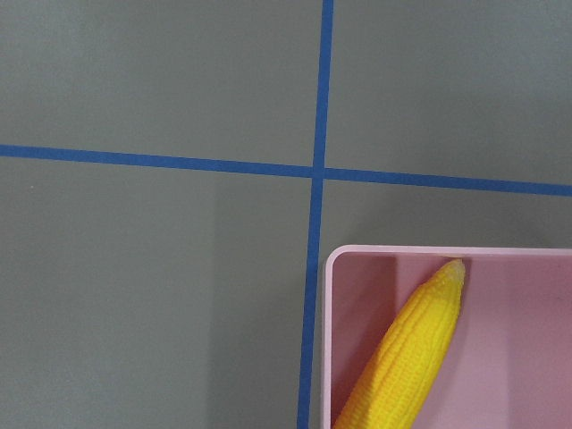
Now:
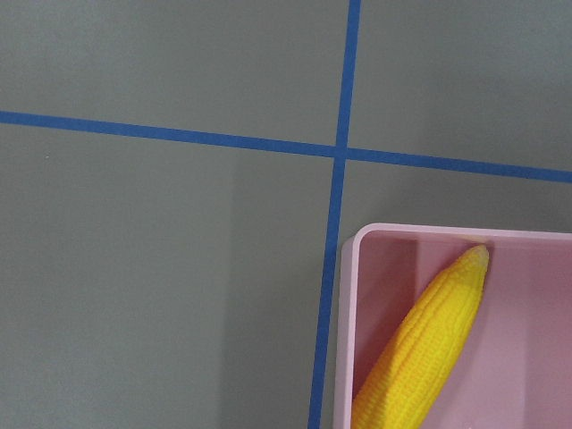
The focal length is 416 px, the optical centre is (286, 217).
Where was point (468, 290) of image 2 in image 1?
[445, 305]
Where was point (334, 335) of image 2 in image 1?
[318, 352]
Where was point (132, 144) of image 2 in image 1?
[115, 171]
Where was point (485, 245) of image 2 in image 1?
[462, 259]
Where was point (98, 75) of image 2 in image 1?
[79, 106]
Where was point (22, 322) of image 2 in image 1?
[11, 350]
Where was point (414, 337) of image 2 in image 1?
[394, 352]
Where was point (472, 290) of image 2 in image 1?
[449, 304]
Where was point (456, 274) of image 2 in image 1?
[433, 289]
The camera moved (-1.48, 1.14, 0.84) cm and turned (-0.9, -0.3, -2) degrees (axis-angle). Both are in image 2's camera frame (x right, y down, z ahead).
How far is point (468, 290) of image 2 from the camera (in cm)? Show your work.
Same point in image 1: (445, 305)
Lens distortion: small
Corrected for the turn = (445, 305) rotated by (0.9, 0.3, 2) degrees = (444, 304)
Parallax in x = 444 - 468 = -24 px
Pixels from centre = 444 - 286 = 158 px
Depth = (focal length * move right - pixels from centre * move ahead) / parallax = (416 * (-1.48) - 158 * 0.84) / (-24) = (-615.68 - 132.72) / (-24) = -748.4 / (-24) = 31.2 cm
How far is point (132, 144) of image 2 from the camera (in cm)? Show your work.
Same point in image 1: (115, 171)
Lens distortion: small
Corrected for the turn = (115, 171) rotated by (0.9, 0.3, 2) degrees = (119, 159)
Parallax in y = 159 - 144 = 15 px
Pixels from centre = 159 - 217 = -58 px
Depth = (focal length * move down - pixels from centre * move ahead) / parallax = (416 * 1.14 - (-58) * 0.84) / 15 = (474.24 - (-48.72)) / 15 = 522.96 / 15 = 34.9 cm
